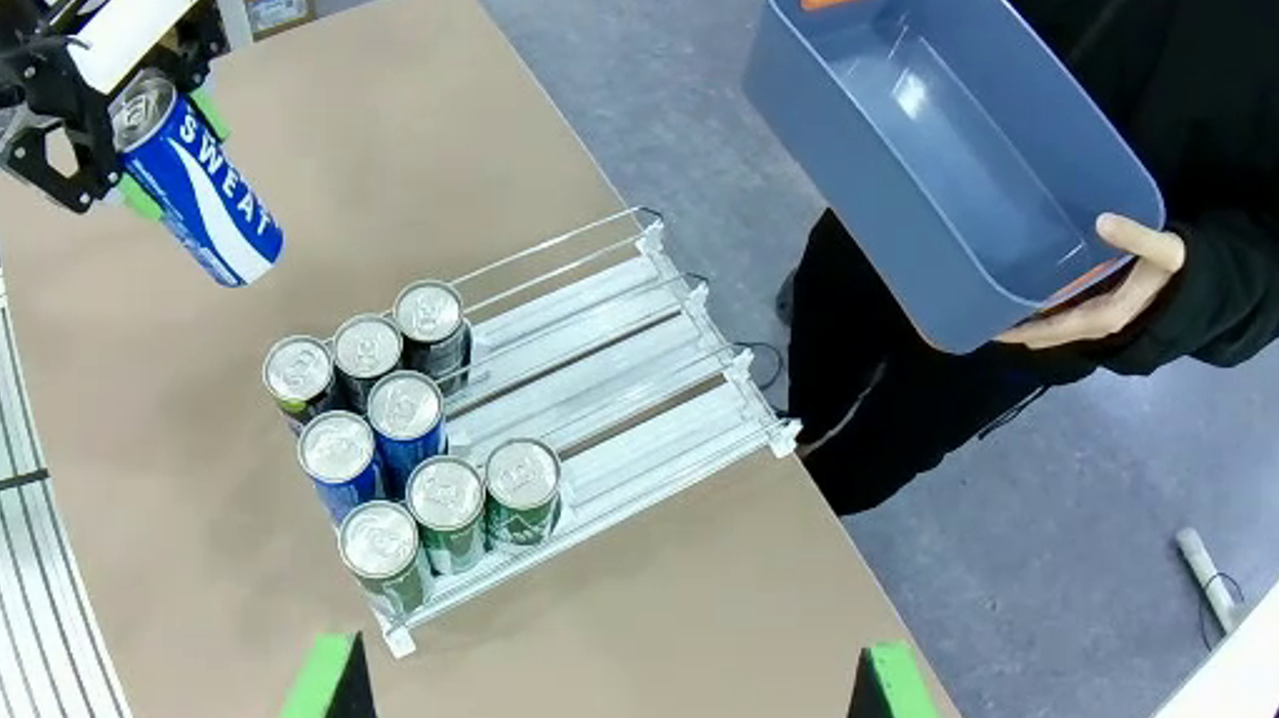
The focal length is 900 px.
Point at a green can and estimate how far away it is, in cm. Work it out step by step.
Pixel: (521, 474)
Endpoints: (486, 494), (559, 494)
Apparent size = 559 − 486 = 73 px
Physical size ≈ 4.8 cm
Depth = focal length × physical size ÷ apparent size = 900 × 4.8 ÷ 73 = 59.2 cm
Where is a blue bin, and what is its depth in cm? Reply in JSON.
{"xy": [959, 151], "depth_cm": 64.1}
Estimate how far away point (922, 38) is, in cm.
66.2
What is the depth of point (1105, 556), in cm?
175.9
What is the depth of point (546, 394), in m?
0.766
